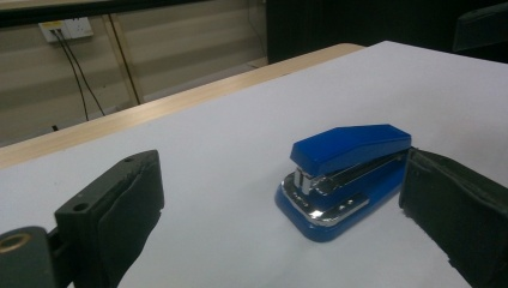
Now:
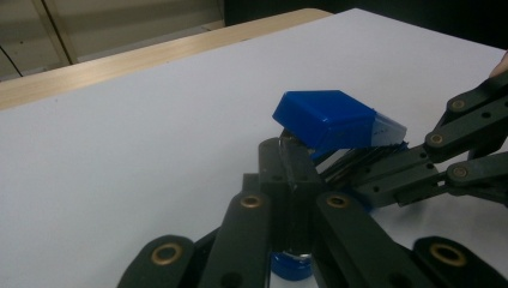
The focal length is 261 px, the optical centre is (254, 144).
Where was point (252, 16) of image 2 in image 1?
[293, 52]
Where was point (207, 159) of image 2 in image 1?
[255, 164]
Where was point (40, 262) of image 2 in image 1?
hidden
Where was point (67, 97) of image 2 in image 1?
[154, 123]
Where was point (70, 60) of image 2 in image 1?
[137, 99]
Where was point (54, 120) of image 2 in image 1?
[146, 139]
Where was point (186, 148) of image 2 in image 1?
[239, 157]
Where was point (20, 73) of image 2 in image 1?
[102, 111]
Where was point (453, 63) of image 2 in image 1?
[482, 84]
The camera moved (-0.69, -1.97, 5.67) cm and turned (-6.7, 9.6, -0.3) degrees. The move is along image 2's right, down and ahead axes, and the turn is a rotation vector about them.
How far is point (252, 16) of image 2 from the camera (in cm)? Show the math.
In image 1: (293, 52)
Lens distortion: small
Without the rotation = (293, 52) rotated by (6.7, -9.6, 0.3) degrees = (250, 17)
Shift in x = 250 - 252 = -2 px, too small to triangulate
Depth: about 123.6 cm
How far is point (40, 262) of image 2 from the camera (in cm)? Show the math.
In image 1: hidden, so can't triangulate
Depth: about 12.7 cm
